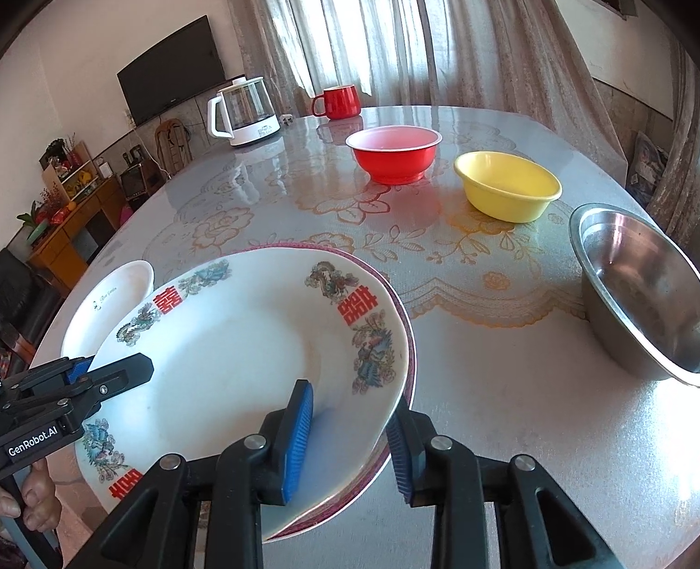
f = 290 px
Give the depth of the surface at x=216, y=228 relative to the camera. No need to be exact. Looking through the camera, the surface at x=216, y=228 is about 0.33 metres away.
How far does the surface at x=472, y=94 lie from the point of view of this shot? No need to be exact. The surface at x=472, y=94 is at a depth of 1.32 metres.
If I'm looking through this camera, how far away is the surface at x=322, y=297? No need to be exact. The distance from the camera to the surface at x=322, y=297 is 0.17 metres.
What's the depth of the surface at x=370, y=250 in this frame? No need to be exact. From the viewpoint of this photo, the surface at x=370, y=250 is 0.24 metres away.
